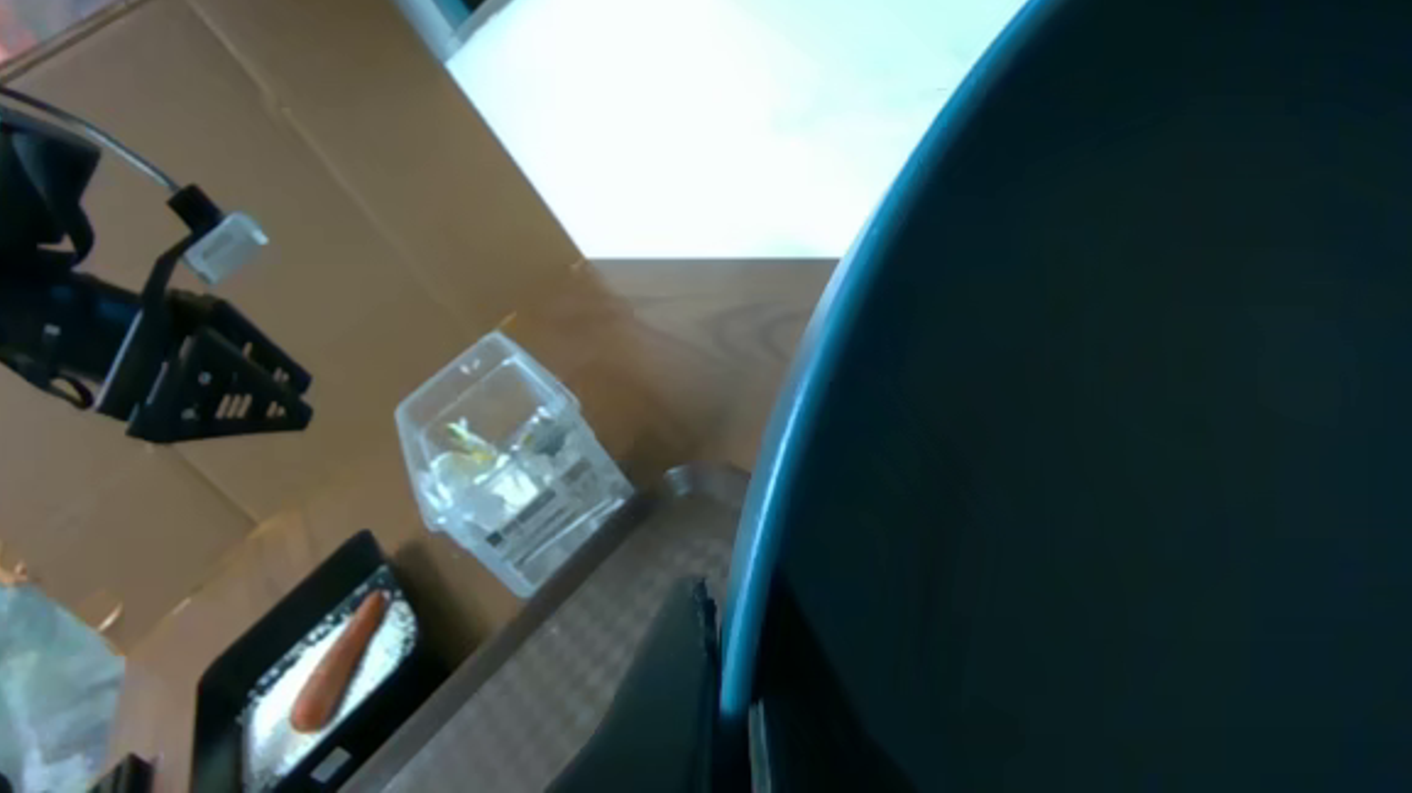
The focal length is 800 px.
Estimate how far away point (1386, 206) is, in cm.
12.2
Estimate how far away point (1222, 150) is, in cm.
11.2
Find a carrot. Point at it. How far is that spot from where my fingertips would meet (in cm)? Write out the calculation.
Where the fingertips would meet: pixel (703, 640), depth ≈ 9.5 cm
Carrot: pixel (324, 691), depth ≈ 60.0 cm
Forward = object depth - fingertip depth = 60.0 - 9.5 = 50.5 cm
Right of the fingertips ≈ -28.9 cm
Down from the fingertips ≈ 22.6 cm
Total distance = √(forward² + right² + down²) = √(50.5² + (-28.9)² + 22.6²) = 62.4 cm
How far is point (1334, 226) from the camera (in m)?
0.122
